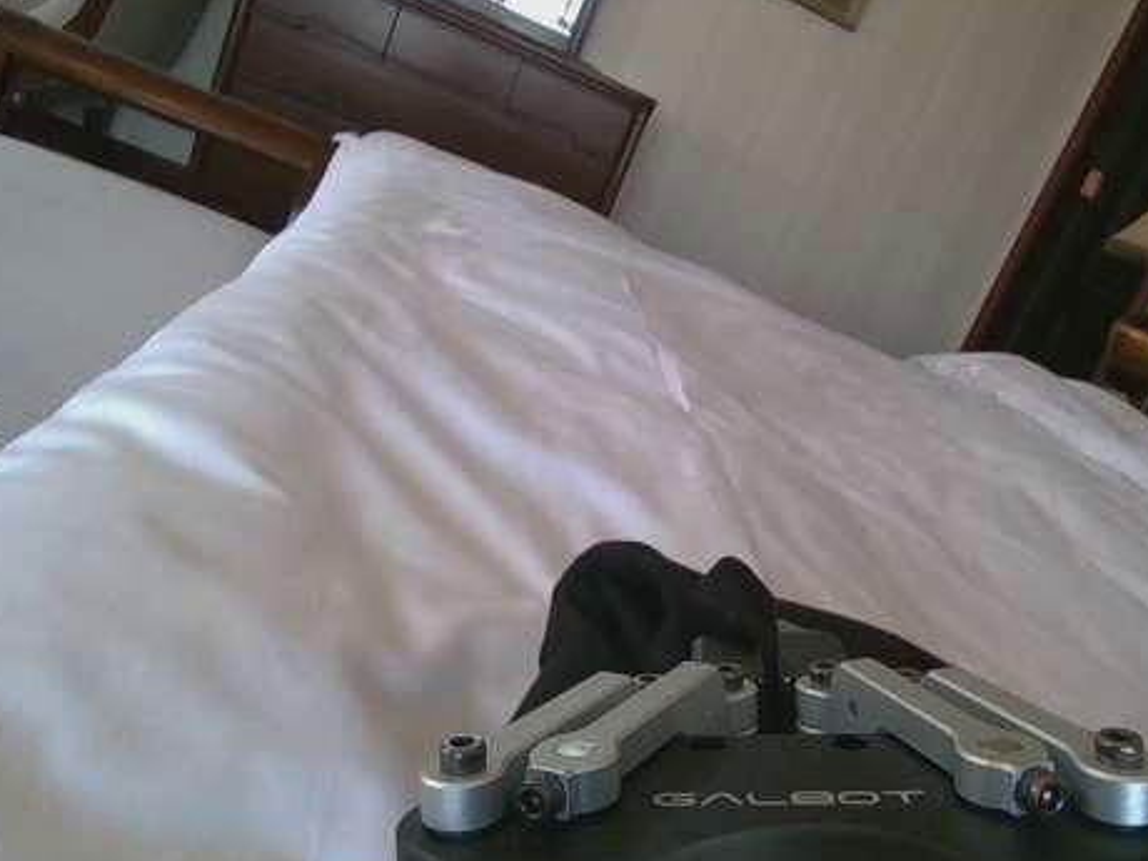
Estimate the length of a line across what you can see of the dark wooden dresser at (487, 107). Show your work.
Actual size ≈ 113.0 cm
Edges: (237, 5), (627, 165)
Apparent size = √((627 − 237)² + (165 − 5)²) = 422 px
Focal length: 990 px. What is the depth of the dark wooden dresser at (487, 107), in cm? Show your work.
Distance = focal length × actual size ÷ apparent size = 990 × 113.0 ÷ 422 = 265.1 cm
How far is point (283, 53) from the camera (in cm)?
266.5
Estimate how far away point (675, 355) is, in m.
0.786
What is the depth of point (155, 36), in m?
2.666
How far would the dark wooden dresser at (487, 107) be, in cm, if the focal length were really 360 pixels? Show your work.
Distance = focal length × actual size ÷ apparent size = 360 × 113.0 ÷ 422 = 96.4 cm
